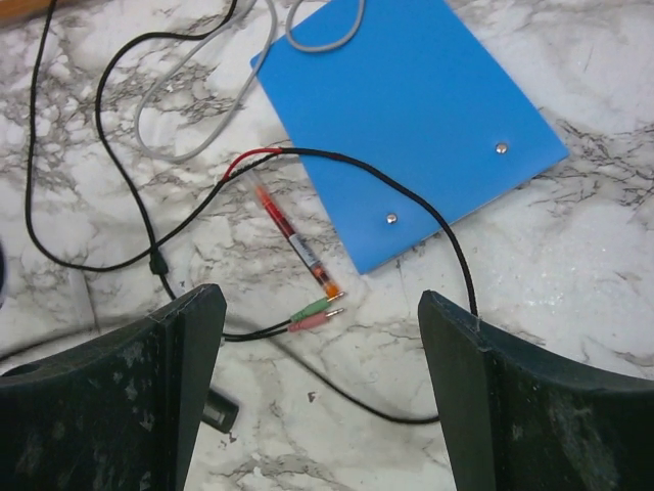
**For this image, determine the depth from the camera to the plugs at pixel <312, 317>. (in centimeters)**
About 31.2 centimeters from the camera.

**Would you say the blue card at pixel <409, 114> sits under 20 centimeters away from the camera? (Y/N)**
N.

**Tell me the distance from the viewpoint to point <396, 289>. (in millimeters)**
Looks like 302 millimeters.

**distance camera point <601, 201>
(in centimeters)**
About 26.7 centimeters.

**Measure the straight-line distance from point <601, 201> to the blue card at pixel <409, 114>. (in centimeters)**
~14.5 centimeters

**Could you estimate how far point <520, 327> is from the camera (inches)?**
About 10.7 inches from the camera.

